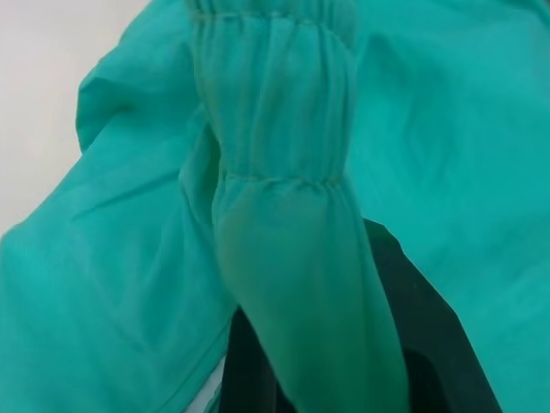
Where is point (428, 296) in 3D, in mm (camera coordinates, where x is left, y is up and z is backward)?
(-24, -14, -64)

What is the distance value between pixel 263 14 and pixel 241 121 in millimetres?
15

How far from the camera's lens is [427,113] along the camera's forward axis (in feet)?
0.447

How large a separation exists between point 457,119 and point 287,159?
0.098m

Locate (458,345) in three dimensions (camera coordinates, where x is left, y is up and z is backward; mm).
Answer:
(-27, -21, -60)

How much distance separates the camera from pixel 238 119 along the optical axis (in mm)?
61

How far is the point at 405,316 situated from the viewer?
6.1cm

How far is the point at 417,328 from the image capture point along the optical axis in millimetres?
60

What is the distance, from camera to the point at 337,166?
0.067 metres

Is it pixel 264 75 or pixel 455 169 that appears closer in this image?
pixel 264 75

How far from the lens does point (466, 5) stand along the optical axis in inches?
6.16

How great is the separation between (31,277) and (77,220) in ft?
0.070

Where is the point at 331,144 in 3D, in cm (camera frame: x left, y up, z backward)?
(-0.9, 1.0, -6.5)

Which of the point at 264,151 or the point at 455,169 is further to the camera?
the point at 455,169

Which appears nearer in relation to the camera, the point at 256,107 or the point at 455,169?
the point at 256,107

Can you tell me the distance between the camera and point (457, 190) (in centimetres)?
12.8

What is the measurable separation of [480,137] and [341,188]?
3.66 inches

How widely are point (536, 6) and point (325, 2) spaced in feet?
0.482

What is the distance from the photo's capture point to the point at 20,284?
0.127 metres

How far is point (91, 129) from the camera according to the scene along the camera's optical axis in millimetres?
147

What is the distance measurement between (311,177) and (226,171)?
0.013 m
